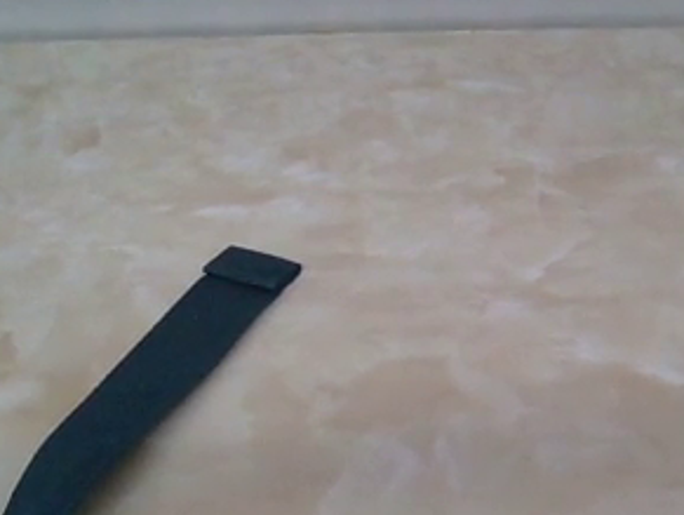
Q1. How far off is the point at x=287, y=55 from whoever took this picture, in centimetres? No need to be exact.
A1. 41 cm

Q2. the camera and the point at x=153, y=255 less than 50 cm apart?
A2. yep

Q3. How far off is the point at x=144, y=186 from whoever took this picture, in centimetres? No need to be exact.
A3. 33 cm

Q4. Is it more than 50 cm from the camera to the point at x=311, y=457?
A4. nope

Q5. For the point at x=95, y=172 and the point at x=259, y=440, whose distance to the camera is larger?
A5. the point at x=95, y=172

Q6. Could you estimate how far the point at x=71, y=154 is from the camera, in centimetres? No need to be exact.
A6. 36 cm

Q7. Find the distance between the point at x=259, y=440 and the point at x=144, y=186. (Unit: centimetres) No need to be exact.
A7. 13 cm

